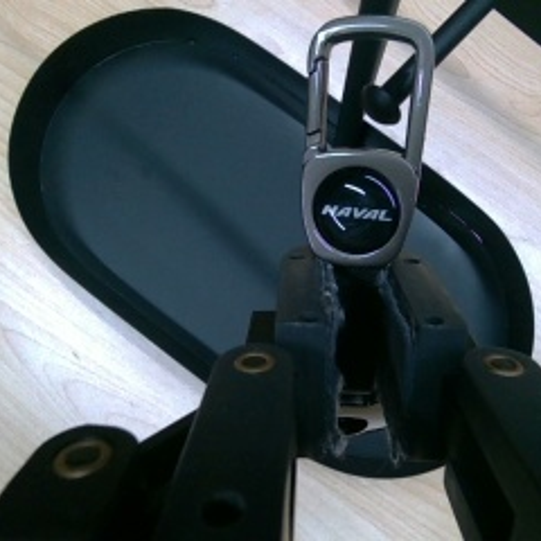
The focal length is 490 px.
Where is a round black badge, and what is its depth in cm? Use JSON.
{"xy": [355, 208], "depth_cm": 7.9}
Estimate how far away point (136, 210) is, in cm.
27.5
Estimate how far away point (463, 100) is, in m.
0.288
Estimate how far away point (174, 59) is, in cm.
28.0
